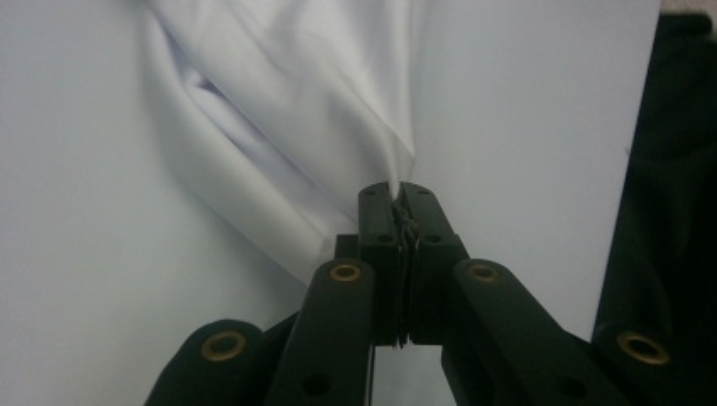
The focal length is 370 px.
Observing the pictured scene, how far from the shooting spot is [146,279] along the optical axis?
0.135 m

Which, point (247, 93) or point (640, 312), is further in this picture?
point (640, 312)

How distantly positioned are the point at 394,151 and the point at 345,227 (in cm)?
3.4

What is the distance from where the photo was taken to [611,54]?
19.1 centimetres

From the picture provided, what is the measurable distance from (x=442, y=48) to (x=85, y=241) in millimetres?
182

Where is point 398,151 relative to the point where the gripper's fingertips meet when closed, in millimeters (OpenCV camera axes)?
(6, -28, 31)

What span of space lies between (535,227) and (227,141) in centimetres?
12.9

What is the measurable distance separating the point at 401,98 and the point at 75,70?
0.155 m

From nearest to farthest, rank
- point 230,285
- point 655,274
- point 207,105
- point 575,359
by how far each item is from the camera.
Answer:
1. point 575,359
2. point 230,285
3. point 207,105
4. point 655,274

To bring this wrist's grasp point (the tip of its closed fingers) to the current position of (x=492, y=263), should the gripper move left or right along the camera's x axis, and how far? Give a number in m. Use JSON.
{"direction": "right", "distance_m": 0.019}

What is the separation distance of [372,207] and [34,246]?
0.134m

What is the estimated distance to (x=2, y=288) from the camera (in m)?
0.132

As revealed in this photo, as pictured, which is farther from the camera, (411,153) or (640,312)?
(640,312)

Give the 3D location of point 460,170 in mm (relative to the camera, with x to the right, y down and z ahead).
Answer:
(44, -14, 159)

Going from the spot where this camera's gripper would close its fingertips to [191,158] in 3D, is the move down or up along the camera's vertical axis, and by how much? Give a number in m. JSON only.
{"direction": "up", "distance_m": 0.026}

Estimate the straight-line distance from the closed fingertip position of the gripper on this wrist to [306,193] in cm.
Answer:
4.3

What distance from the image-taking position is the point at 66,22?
0.185 meters

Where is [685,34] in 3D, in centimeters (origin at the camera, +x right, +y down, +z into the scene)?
(22.2, -11.5, 24.8)

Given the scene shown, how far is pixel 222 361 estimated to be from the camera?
0.056 m

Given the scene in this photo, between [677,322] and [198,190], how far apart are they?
227mm

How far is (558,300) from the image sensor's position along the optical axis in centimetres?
13.7

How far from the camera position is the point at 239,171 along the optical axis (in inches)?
5.35

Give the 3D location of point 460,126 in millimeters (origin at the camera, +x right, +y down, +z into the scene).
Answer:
(47, -36, 169)

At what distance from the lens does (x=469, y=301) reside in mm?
66

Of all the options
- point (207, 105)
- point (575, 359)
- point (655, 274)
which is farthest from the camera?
point (655, 274)

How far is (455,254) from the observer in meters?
0.082
